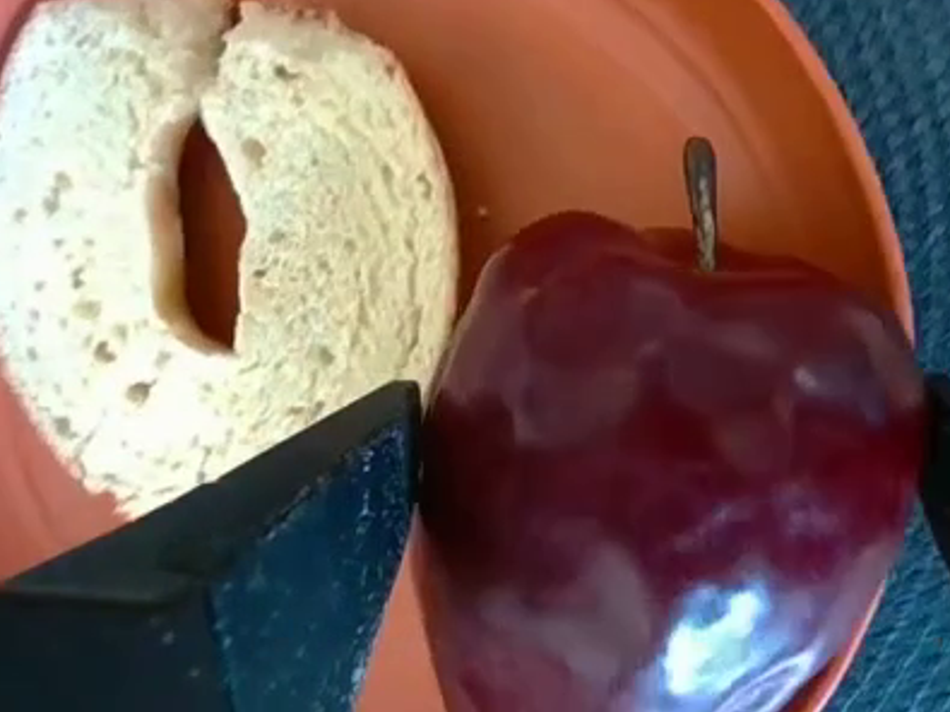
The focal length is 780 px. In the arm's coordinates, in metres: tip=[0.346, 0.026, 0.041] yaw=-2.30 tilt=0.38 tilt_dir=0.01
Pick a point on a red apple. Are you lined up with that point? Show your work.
Red apple: pixel (669, 426)
Going straight down, the gripper lands at: (667, 407)
Offset right in the picture ≈ 0.004 m
Offset up in the picture ≈ 0.004 m
Picture right, in the arm's axes = (cos(yaw), sin(yaw)) = (cos(-2.30), sin(-2.30)) = (-0.666, -0.746)
Picture up, in the arm's axes = (-sin(yaw), cos(yaw)) = (0.746, -0.666)
Move = offset right × picture right + offset up × picture up = 0.004 × (-0.666, -0.746) + 0.004 × (0.746, -0.666) = (0.000, -0.006) m
Goal = tip + move = (0.346, 0.026) + (0.000, -0.006) = (0.346, 0.020) m
Distance to move = √(0.000² + (-0.006)²) = 0.006 m
Lined up (within 0.02 m)? 0.006 < 0.02, so yes
